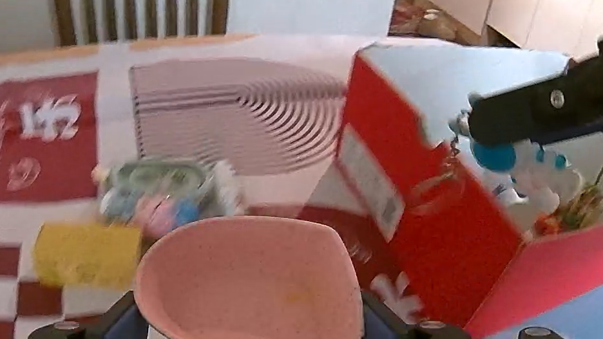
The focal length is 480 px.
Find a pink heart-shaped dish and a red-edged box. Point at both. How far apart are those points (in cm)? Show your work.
Pink heart-shaped dish: pixel (263, 295), depth: about 14.4 cm
Red-edged box: pixel (481, 274), depth: about 24.7 cm
Offset in the image plane: about 12.8 cm
Depth offset = 24.7 - 14.4 = 10.3 cm
Total distance = sqrt(offset in the image plane^2 + depth offset^2) = sqrt(12.8^2 + 10.3^2) = 16.4 cm
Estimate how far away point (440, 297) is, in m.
0.289
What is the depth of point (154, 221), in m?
0.322
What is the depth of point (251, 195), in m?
0.378
